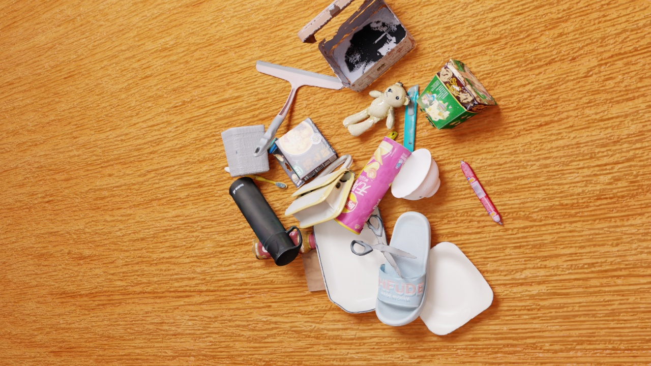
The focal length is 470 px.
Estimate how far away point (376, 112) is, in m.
0.991
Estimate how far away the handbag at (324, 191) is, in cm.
105.0
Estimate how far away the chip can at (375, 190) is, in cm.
100.4
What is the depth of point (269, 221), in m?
1.077
